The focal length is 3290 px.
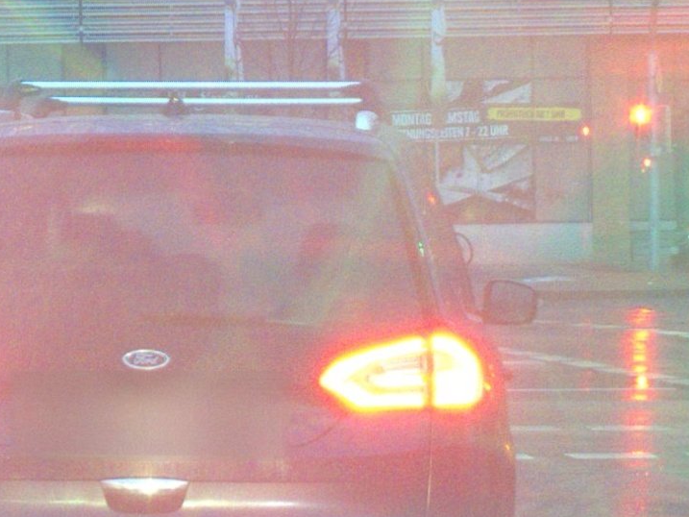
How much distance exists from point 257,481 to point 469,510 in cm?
52

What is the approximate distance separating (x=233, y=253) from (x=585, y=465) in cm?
100

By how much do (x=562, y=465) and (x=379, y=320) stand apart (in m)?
0.57

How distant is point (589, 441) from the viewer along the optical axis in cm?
801

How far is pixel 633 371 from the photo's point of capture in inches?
314

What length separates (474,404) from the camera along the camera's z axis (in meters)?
8.08

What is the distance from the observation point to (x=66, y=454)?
7980mm

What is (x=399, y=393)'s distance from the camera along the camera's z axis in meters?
8.05

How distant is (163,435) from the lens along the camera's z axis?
7983mm

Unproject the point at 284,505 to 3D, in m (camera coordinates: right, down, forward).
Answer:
(-0.14, 0.60, 7.97)

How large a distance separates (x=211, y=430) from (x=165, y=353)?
22cm

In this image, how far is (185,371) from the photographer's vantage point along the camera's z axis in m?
7.99

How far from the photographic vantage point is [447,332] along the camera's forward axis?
8034mm

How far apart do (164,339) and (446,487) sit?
0.77 meters

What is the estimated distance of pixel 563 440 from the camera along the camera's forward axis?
26.2 feet

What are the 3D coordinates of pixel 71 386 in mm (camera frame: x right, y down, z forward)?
(-665, 311, 8010)

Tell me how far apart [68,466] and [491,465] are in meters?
1.03

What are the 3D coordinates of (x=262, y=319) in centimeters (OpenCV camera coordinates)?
(-20, 15, 803)
